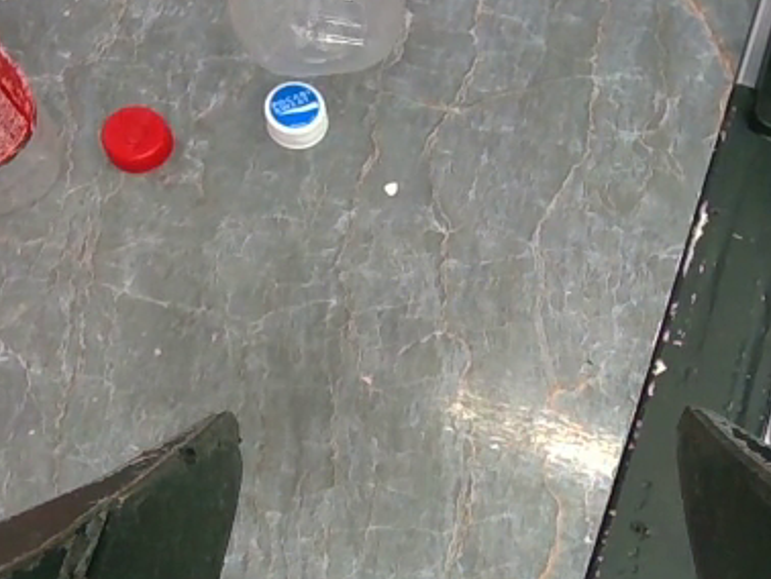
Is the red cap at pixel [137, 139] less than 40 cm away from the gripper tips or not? Yes.
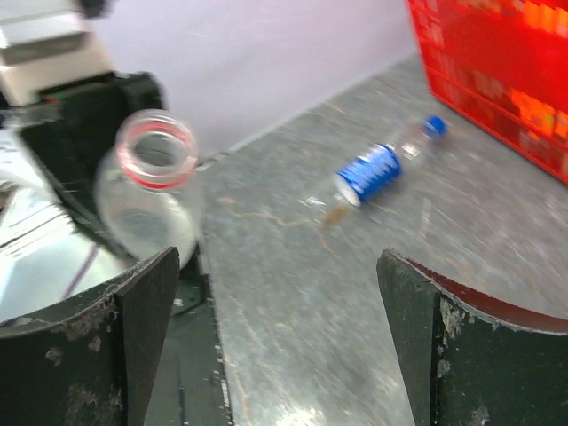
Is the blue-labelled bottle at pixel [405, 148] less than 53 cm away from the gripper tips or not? Yes.
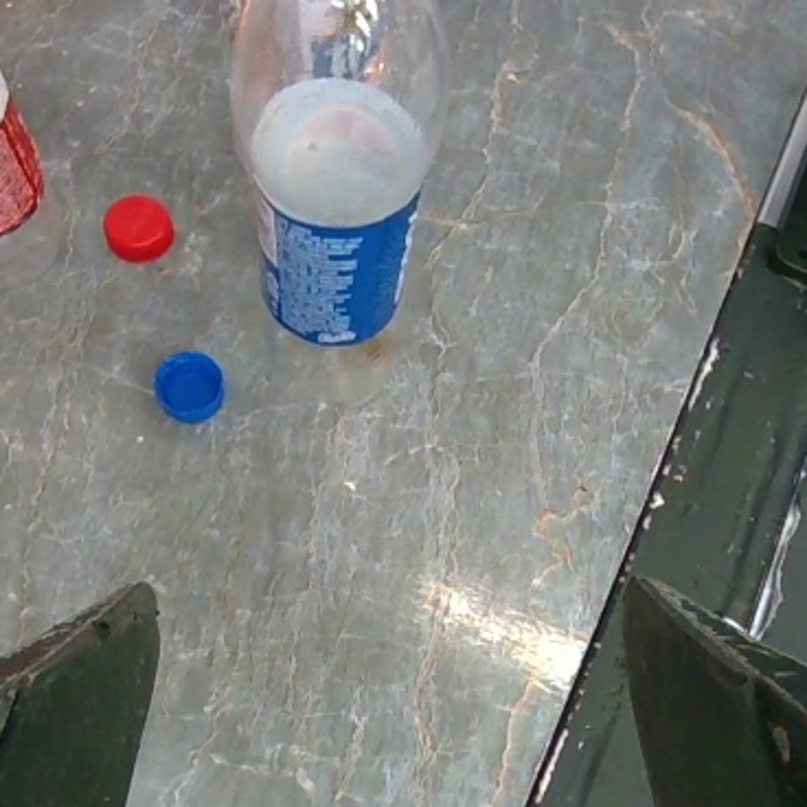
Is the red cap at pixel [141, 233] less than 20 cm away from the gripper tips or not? No.
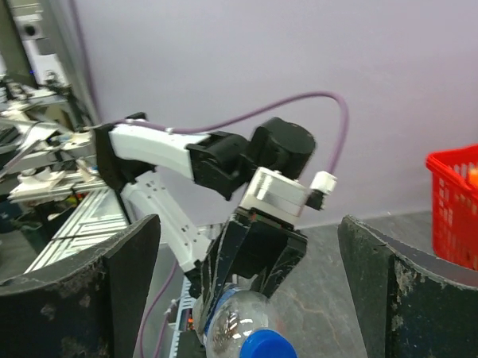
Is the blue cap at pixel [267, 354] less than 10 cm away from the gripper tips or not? Yes.
